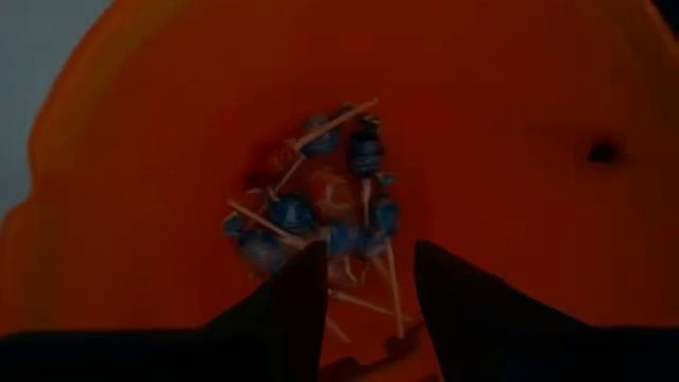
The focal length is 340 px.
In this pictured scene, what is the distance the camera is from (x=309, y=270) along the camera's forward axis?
0.262ft

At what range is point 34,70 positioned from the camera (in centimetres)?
18.2

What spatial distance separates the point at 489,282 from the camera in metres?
0.075

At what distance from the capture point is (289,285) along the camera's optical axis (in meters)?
0.071

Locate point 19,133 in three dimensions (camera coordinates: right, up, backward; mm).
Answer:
(-174, 33, -183)

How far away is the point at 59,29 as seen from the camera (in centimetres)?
18.2

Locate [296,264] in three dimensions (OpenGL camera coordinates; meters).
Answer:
(-0.011, -0.017, -0.083)

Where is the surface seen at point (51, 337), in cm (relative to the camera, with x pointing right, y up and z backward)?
(-3.0, -1.5, -3.5)

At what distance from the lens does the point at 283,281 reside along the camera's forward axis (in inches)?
2.86

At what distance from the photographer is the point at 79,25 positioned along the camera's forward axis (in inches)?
7.27

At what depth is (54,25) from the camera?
0.597 ft

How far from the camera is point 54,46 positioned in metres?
0.183
